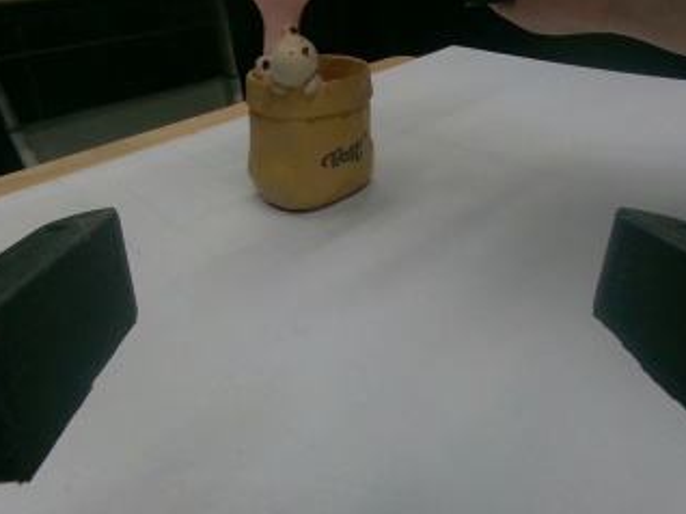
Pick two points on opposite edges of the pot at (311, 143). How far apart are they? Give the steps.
Physical size ≈ 7.4 cm
Edge pixels: (252, 134), (370, 131)
Size in the image = sqrt((370 - 252)^2 + (134 - 131)^2) = 118 px
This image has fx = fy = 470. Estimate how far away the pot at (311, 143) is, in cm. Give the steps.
Distance from the camera = focal length * physical size / size in the image = 470 * 7.4 / 118 = 29.5 cm
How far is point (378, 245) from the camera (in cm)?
26.6
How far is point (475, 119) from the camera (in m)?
0.421
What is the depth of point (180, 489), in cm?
15.4
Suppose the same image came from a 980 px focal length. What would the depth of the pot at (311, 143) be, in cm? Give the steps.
Distance from the camera = focal length * physical size / size in the image = 980 * 7.4 / 118 = 61.5 cm
